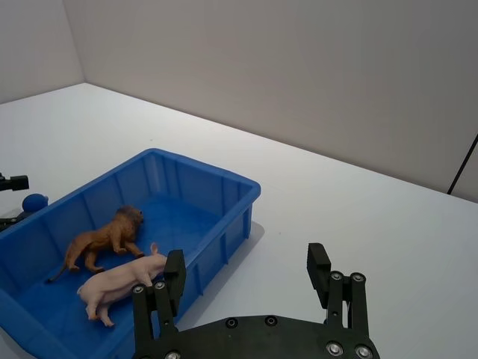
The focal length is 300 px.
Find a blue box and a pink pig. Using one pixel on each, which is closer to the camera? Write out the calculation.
Blue box: at (195, 203), depth ≈ 40.7 cm
Pink pig: at (110, 286), depth ≈ 27.4 cm
Compare the depths: 27.4 < 40.7
Closer to the camera: pink pig
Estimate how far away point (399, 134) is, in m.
0.445
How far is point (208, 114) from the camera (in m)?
0.652
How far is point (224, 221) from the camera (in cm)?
29.0
